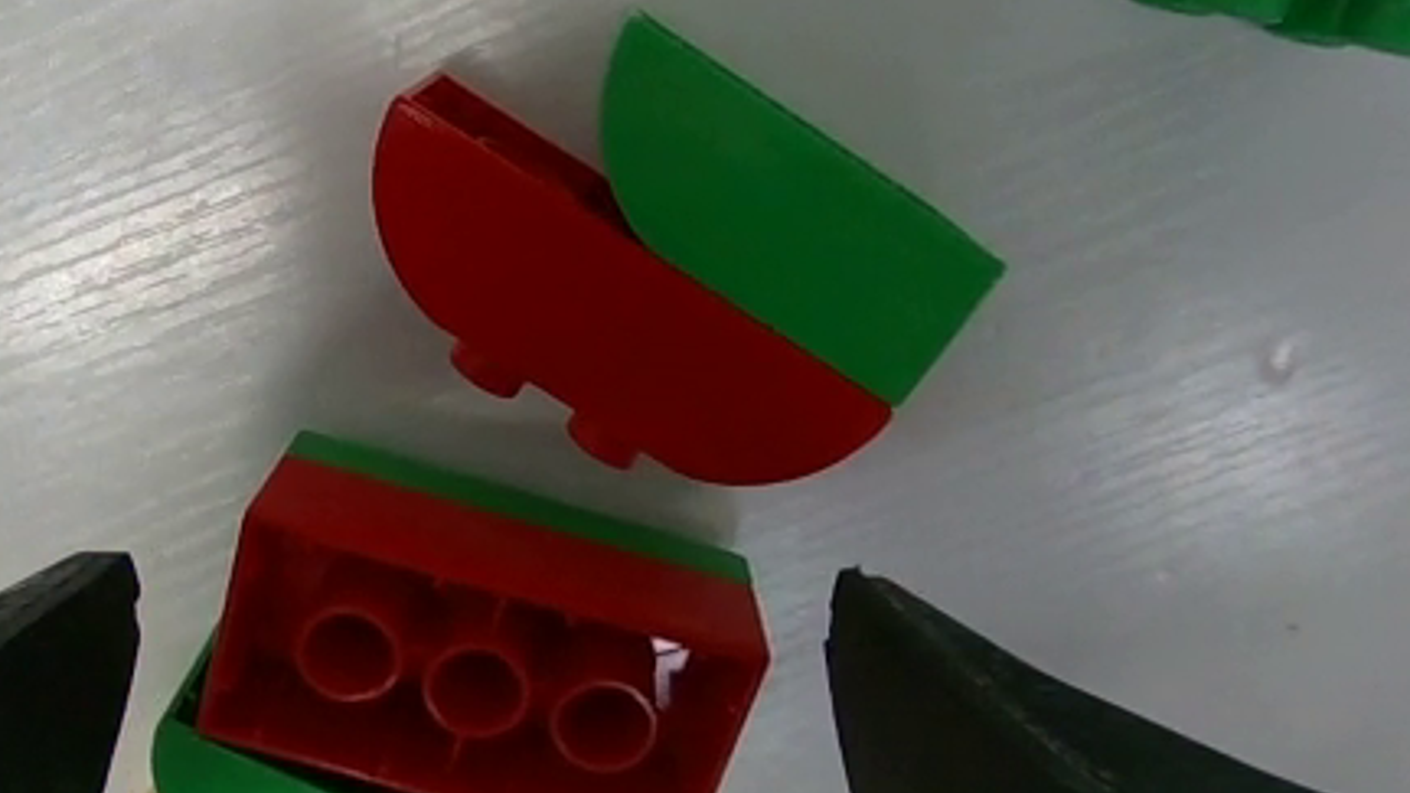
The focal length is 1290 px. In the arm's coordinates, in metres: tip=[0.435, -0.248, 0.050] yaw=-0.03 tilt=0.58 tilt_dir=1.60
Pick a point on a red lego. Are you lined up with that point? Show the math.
Red lego: at (507, 243)
Spot straight below the gripper: (476, 580)
Gap right in the image ≈ 0.005 m
Gap up in the image ≈ 0.041 m
Image right, in the arm's axes = (cos(yaw), sin(yaw)) = (cos(-0.03), sin(-0.03)) = (1.000, -0.030)
Image up, in the arm's axes = (-sin(yaw), cos(yaw)) = (0.030, 1.000)
Move = gap right × image right + gap up × image up = 0.005 × (1.000, -0.030) + 0.041 × (0.030, 1.000) = (0.006, 0.041) m
New position = tip + move = (0.435, -0.248) + (0.006, 0.041) = (0.441, -0.207) m
Distance to move = √(0.006² + 0.041²) = 0.041 m
Lined up (within 0.02 m)? 0.041 ≥ 0.02, so no
